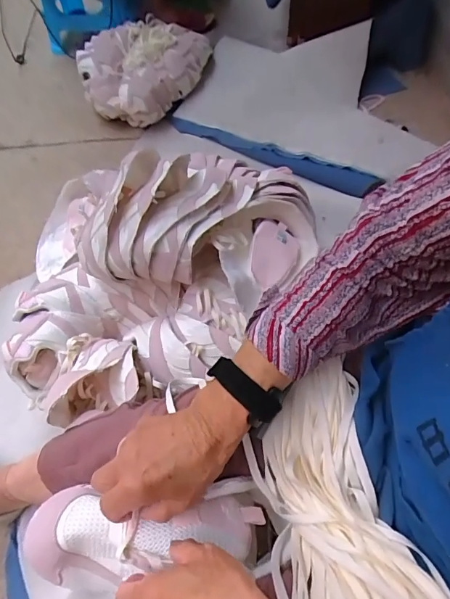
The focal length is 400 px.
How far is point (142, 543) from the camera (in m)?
0.35
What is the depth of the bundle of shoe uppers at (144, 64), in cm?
123.4
